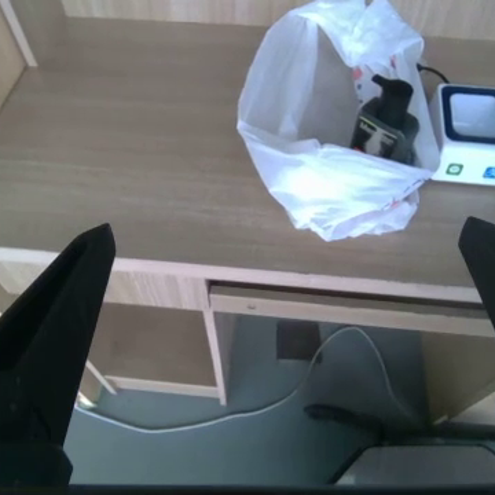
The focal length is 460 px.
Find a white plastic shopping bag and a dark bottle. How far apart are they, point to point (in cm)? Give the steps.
White plastic shopping bag: pixel (319, 179), depth: about 44.1 cm
Dark bottle: pixel (387, 118), depth: about 46.9 cm
Gap in the image plane: about 10.0 cm
Depth gap = 46.9 - 44.1 = 2.8 cm
Distance = sqrt(gap in the image plane^2 + depth gap^2) = sqrt(10.0^2 + 2.8^2) = 10.4 cm
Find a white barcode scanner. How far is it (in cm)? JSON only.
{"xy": [473, 117], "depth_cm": 53.6}
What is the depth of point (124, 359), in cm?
103.0
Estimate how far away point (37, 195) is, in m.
0.538
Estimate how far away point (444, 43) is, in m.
0.717
